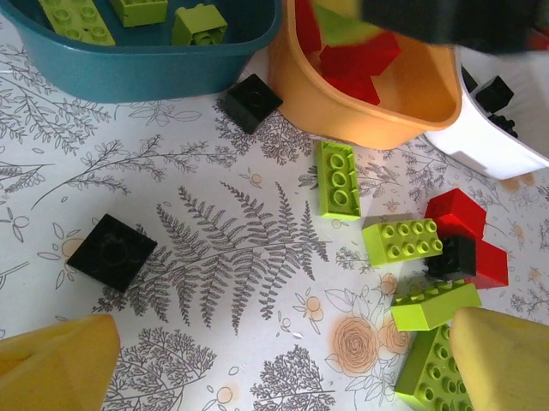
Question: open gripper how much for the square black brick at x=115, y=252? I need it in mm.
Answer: 31 mm

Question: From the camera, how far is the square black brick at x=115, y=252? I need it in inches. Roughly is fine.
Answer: 7 in

